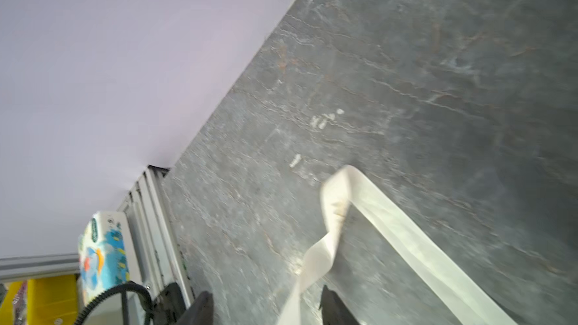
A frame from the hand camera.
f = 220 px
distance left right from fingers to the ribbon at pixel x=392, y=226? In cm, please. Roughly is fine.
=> Probably 11 centimeters to the right.
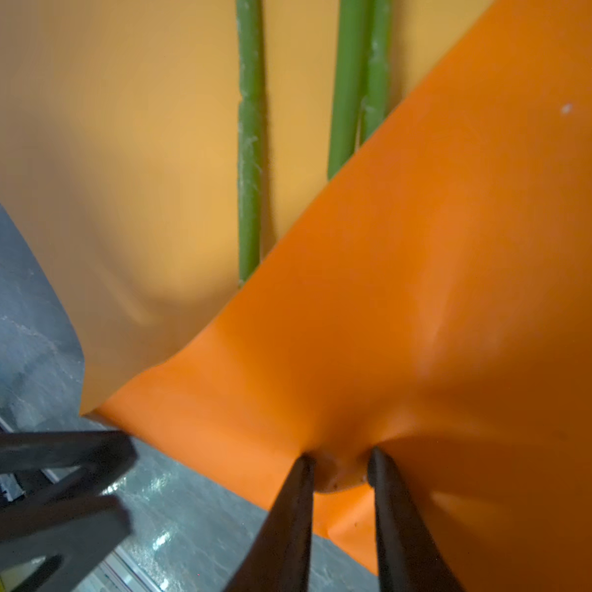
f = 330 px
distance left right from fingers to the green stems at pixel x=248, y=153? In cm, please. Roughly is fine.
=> Probably 2 centimeters to the left.
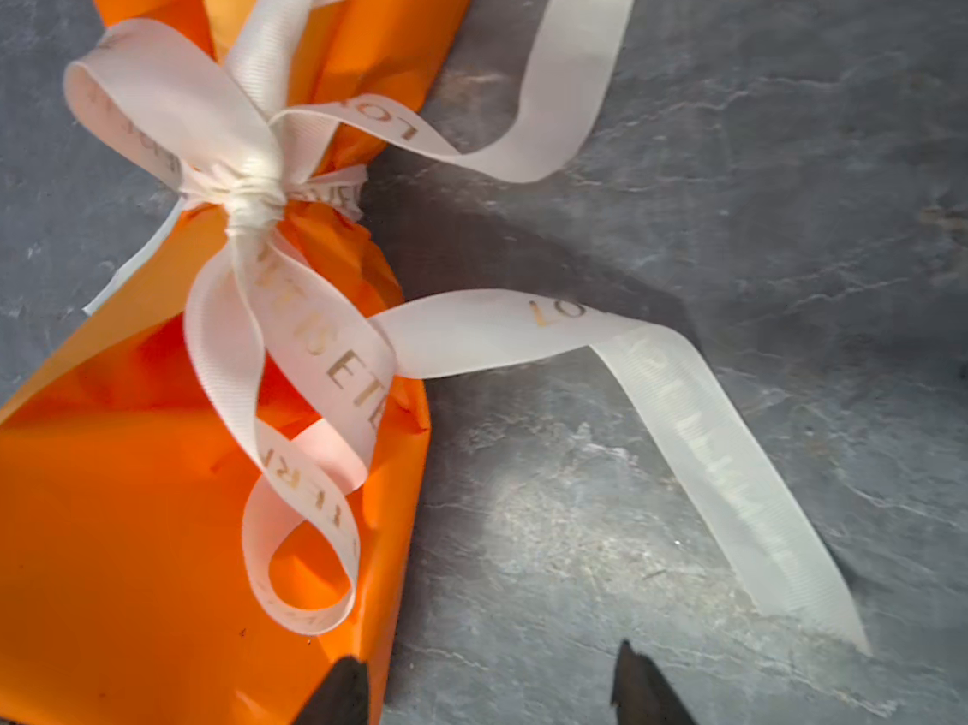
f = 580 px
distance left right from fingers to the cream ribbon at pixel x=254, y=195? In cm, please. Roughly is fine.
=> Probably 6 centimeters to the left.
